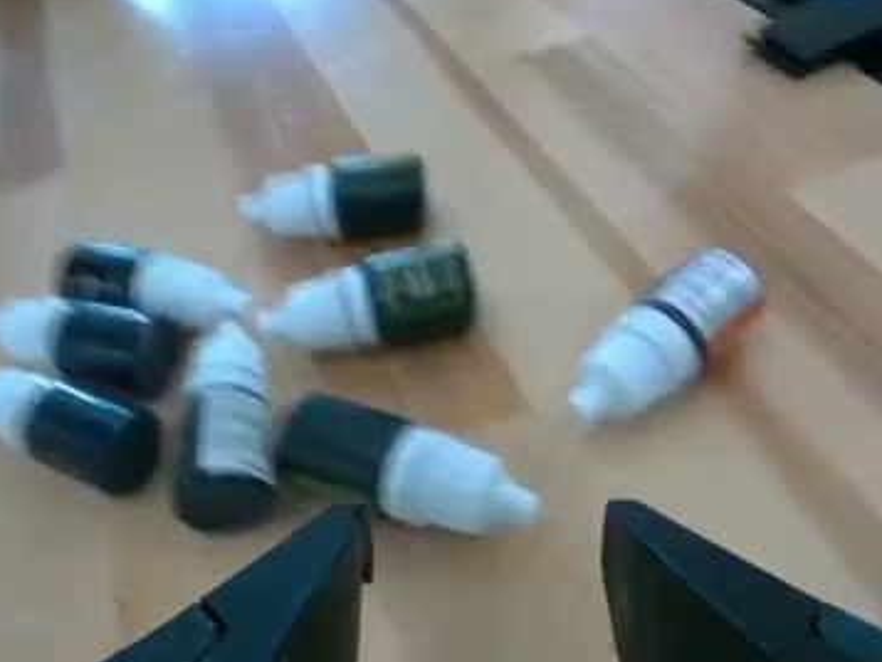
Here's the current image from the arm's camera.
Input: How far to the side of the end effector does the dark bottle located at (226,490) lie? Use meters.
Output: Left by 0.044 meters.
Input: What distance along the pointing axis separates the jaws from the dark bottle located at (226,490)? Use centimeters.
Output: About 3.4 centimeters.
